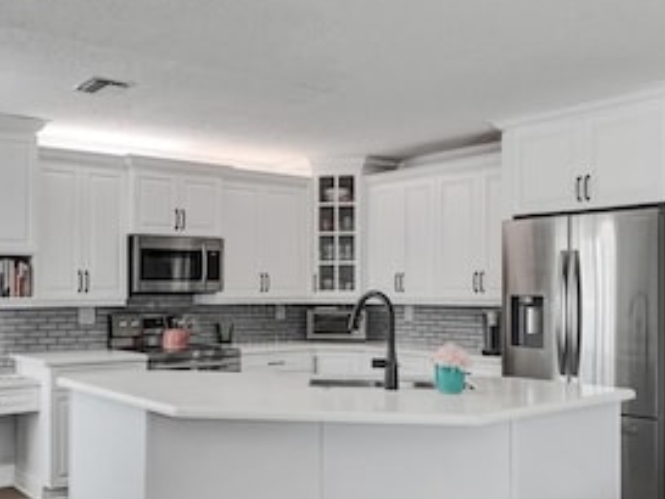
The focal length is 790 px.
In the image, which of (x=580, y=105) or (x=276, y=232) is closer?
(x=580, y=105)

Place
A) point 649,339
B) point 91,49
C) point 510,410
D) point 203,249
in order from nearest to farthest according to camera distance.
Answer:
point 510,410
point 91,49
point 649,339
point 203,249

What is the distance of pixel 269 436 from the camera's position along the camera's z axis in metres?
3.19

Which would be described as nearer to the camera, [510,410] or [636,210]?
[510,410]

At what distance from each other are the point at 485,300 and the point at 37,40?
12.5 feet

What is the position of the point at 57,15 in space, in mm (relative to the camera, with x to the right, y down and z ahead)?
(-1186, -1004, 3285)

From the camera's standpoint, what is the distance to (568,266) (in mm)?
5051

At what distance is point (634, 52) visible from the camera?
418 centimetres

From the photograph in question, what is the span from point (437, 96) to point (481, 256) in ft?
5.43

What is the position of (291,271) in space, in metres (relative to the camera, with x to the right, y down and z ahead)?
(-0.39, 0.20, 6.95)

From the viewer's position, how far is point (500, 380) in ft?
12.7

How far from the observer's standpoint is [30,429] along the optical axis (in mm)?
5144

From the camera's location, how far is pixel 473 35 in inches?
150

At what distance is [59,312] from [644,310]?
3.92 meters

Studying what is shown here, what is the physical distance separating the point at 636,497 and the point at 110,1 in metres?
3.89

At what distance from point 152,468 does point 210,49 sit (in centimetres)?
201

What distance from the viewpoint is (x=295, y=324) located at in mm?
7337

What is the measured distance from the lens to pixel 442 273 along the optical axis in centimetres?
642

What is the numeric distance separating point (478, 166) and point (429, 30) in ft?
8.62

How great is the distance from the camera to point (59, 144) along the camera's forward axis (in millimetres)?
5977

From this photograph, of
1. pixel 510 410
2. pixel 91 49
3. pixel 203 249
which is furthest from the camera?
pixel 203 249

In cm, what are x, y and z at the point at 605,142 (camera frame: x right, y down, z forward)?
(159, -63, 506)

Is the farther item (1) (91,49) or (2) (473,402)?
(1) (91,49)
